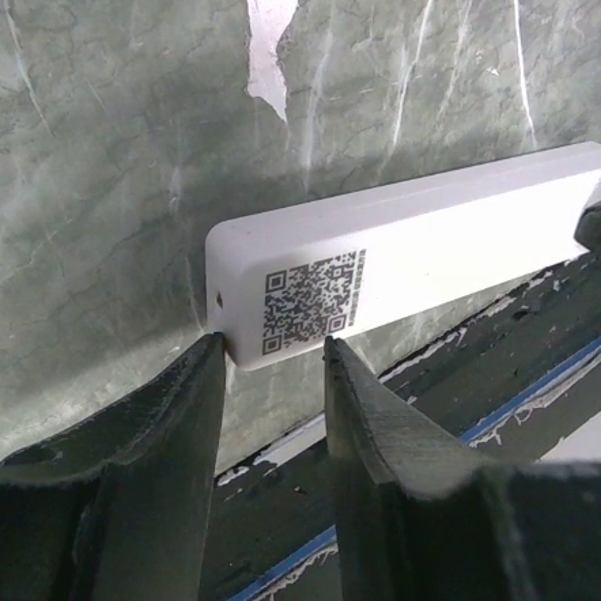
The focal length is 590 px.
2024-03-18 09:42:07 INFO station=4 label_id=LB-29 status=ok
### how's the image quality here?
it's a bit soft and grainy, but bright enough to make out the main things.

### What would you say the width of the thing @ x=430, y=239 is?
0.038 m.

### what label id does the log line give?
the label id is LB-29.

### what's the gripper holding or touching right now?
its fingertips are right at the edge of a long white object with a qr code on it, though it's hard to tell if it's actually gripped.

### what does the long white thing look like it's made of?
it looks like smooth white plastic.

